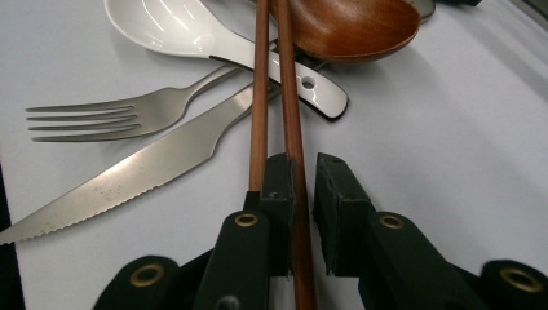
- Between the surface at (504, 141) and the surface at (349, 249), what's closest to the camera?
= surface at (349, 249)
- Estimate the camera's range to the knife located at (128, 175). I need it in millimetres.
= 123
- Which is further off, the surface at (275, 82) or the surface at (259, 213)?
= surface at (275, 82)
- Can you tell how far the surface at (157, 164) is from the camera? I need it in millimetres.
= 125
